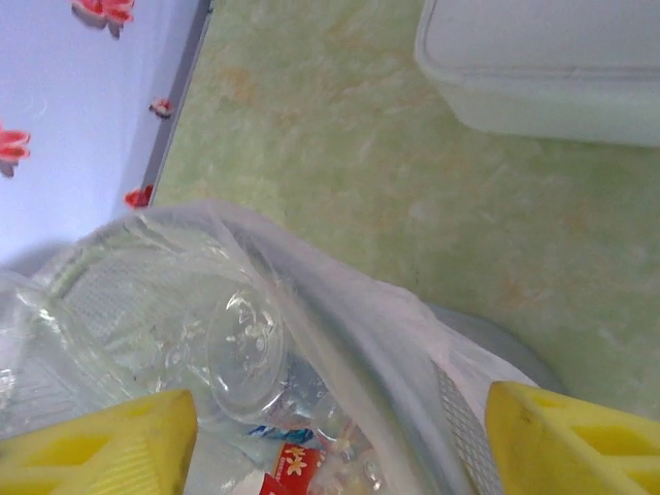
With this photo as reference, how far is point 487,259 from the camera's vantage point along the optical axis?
1.124 ft

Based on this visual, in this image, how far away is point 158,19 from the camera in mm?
691

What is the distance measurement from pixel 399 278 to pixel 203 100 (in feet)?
1.498

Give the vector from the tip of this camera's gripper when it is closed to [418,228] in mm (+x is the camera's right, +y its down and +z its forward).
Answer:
(80, -55, 292)

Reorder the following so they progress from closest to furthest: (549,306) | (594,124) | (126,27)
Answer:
(594,124) → (549,306) → (126,27)

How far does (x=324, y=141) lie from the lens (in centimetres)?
47.4

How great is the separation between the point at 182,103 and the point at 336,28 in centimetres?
33.7

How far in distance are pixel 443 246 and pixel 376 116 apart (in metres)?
0.167

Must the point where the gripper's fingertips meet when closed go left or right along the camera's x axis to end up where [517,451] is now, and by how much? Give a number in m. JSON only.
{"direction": "right", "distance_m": 0.035}

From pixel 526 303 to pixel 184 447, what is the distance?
297 mm

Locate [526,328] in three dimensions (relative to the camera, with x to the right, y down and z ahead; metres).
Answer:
(0.153, 0.063, 0.316)

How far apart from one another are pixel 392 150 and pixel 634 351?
0.268 m

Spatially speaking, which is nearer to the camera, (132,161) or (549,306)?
(549,306)

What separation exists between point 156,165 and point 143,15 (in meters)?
0.252

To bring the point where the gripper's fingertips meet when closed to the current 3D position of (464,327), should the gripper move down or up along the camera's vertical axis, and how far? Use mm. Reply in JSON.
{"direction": "down", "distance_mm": 30}

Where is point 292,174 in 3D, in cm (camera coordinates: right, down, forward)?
(-5.0, -9.0, 49.5)

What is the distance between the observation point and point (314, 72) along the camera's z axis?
1.651 ft

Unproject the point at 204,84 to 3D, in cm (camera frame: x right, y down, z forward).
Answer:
(-20.8, -26.6, 64.6)

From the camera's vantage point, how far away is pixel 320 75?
0.496m

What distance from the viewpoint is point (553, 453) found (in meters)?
0.066

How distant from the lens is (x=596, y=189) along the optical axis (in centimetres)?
30.4

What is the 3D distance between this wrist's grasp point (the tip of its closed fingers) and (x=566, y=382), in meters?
0.271

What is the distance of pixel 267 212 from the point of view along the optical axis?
50.9cm

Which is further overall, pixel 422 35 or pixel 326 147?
pixel 326 147

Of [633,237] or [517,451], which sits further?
[633,237]

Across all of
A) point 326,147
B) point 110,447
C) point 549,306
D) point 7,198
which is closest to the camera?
point 110,447

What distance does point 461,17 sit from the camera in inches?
11.55
